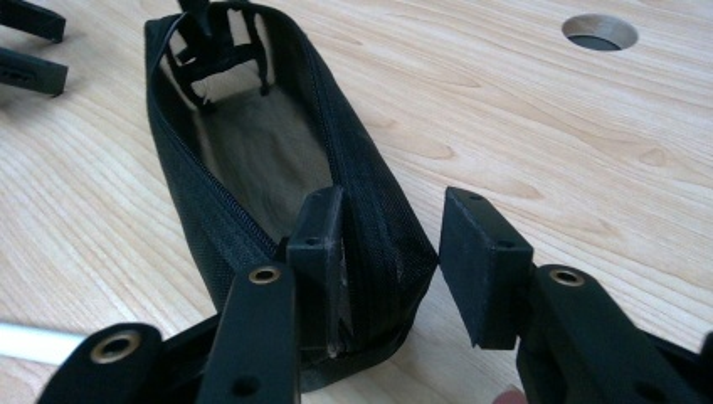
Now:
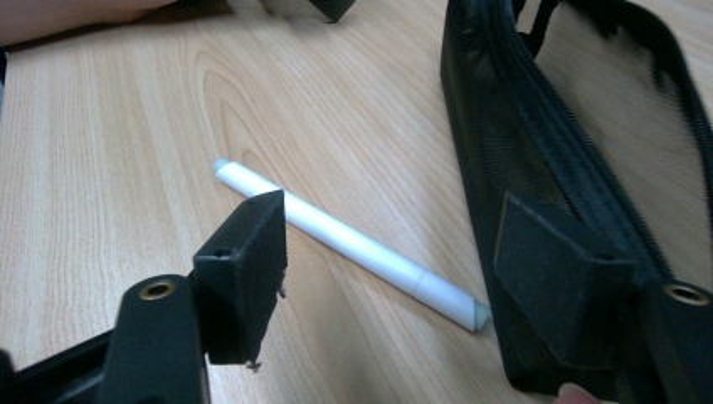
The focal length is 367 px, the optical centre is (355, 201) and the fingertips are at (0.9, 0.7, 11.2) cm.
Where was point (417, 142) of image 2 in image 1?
[142, 208]
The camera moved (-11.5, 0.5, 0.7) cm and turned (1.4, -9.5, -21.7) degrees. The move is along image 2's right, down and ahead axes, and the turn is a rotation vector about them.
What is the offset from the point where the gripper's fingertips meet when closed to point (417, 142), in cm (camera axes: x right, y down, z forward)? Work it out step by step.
Match in image 1: (142, 208)
Lens distortion: small
Corrected for the turn = (142, 208) rotated by (-1.4, 9.5, 21.7) degrees = (225, 154)
Disparity in x = 225 − 417 = -192 px
Pixels from centre = 225 − 355 = -130 px
Depth = (focal length × move right − pixels from centre × move ahead) / disparity = (367 × (-11.5) − (-130) × 0.7) / (-192) = (-4220.5 − (-91)) / (-192) = -4129.5 / (-192) = 21.5 cm
Right of the camera = (x − centre x) × depth / focal length = (417 − 355) × 21.5 / 367 = 3.6 cm
Down from the camera = (y − centre y) × depth / focal length = (142 − 201) × 21.5 / 367 = -3.5 cm
From the fingertips = (right, down, depth) − fingertips = (3.6, -3.5, 21.5) − (0.9, 0.7, 11.2) = (2.7, -4.2, 10.3) cm
Is that point where the fingertips would close? no
